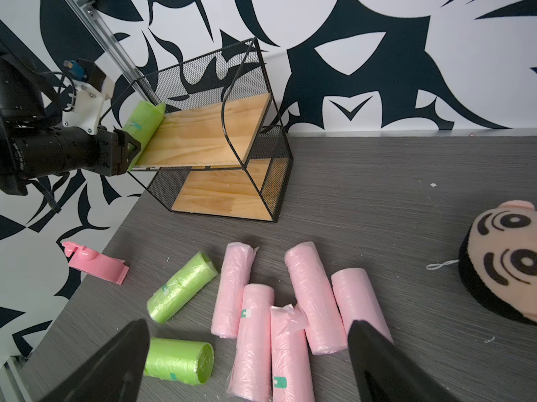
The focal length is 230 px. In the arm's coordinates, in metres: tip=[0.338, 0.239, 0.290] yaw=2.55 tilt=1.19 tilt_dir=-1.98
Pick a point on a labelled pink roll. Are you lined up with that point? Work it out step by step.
Labelled pink roll: at (312, 286)
Spot straight below the gripper: (339, 379)
Error right in the image ≈ -0.009 m
Error up in the image ≈ 0.098 m
Image right, in the arm's axes = (cos(yaw), sin(yaw)) = (cos(2.55), sin(2.55)) = (-0.830, 0.558)
Image up, in the arm's axes = (-sin(yaw), cos(yaw)) = (-0.558, -0.830)
Move = error right × image right + error up × image up = -0.009 × (-0.830, 0.558) + 0.098 × (-0.558, -0.830) = (-0.047, -0.086) m
New position = tip + move = (0.338, 0.239) + (-0.047, -0.086) = (0.291, 0.153) m
Length of the move = √((-0.047)² + (-0.086)²) = 0.098 m
Lined up (within 0.02 m)? 0.098 ≥ 0.02, so no
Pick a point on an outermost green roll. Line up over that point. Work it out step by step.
Outermost green roll: at (187, 282)
Spot straight below the gripper: (339, 379)
Error right in the image ≈ -0.229 m
Error up in the image ≈ 0.134 m
Image right, in the arm's axes = (cos(yaw), sin(yaw)) = (cos(2.55), sin(2.55)) = (-0.830, 0.558)
Image up, in the arm's axes = (-sin(yaw), cos(yaw)) = (-0.558, -0.830)
Move = error right × image right + error up × image up = -0.229 × (-0.830, 0.558) + 0.134 × (-0.558, -0.830) = (0.115, -0.239) m
New position = tip + move = (0.338, 0.239) + (0.115, -0.239) = (0.453, 0.000) m
Length of the move = √(0.115² + (-0.239)²) = 0.265 m
Lined up before moving (within 0.02 m)? 0.265 ≥ 0.02, so no
